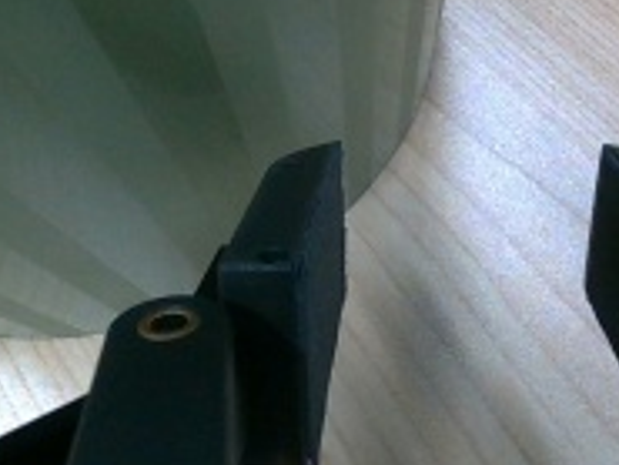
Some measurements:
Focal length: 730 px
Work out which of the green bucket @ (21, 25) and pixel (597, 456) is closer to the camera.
green bucket @ (21, 25)

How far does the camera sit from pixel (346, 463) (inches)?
5.4

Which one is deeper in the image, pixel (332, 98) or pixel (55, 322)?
pixel (55, 322)

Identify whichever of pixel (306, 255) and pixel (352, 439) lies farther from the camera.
pixel (352, 439)

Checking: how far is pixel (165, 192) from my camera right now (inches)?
4.6

